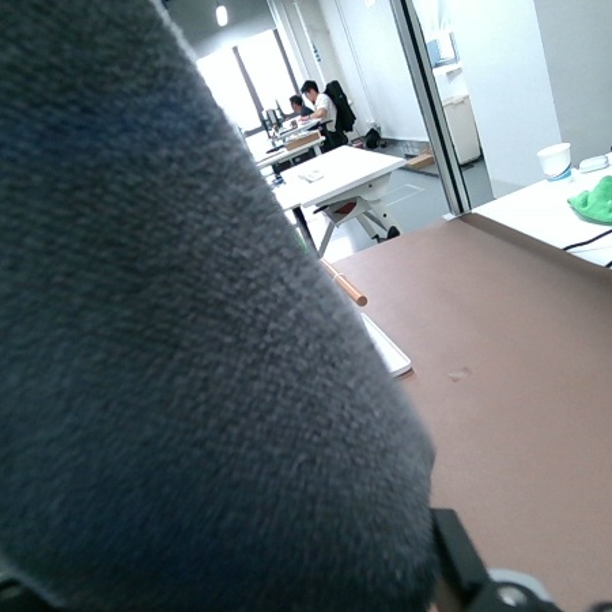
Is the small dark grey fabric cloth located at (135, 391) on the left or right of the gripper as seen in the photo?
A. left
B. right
A
